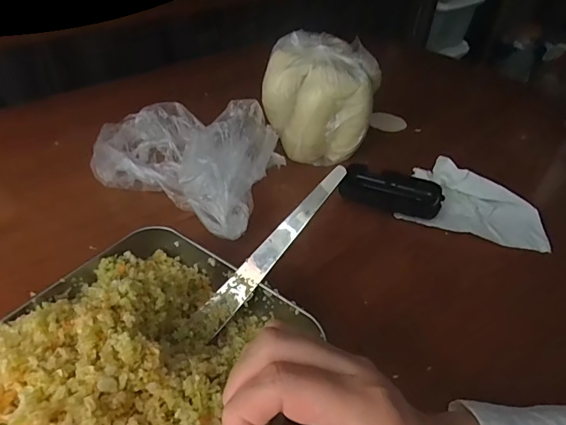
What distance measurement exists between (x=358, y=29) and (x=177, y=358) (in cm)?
124.3

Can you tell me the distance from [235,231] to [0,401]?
21.9 centimetres

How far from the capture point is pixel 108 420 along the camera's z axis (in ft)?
0.77

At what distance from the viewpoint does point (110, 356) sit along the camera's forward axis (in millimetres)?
255

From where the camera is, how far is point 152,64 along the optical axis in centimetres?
84.8

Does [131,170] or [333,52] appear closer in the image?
[131,170]

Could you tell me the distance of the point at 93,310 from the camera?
0.27m

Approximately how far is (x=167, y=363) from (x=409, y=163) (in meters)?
0.46

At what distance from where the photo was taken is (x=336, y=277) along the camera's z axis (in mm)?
402

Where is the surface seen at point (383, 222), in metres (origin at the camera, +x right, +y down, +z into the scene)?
(0.109, 0.010, 0.462)

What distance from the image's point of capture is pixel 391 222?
0.46 metres

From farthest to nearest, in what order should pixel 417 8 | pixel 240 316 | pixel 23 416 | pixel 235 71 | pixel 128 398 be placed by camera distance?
pixel 417 8, pixel 235 71, pixel 240 316, pixel 128 398, pixel 23 416

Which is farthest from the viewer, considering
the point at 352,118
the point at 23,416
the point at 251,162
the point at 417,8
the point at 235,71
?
the point at 417,8

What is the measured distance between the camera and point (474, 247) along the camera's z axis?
436 millimetres

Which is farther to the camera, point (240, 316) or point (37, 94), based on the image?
point (37, 94)

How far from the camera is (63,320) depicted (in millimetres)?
270

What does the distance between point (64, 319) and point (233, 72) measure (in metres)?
0.70

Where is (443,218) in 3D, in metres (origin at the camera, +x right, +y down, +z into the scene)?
(0.175, 0.006, 0.468)

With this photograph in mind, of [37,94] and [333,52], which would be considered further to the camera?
[37,94]

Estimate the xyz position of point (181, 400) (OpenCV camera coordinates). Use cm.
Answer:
(-6.0, 11.1, 25.3)

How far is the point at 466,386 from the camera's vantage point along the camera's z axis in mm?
343

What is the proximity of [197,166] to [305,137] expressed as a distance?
154 mm

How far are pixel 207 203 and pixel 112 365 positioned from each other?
0.18 metres
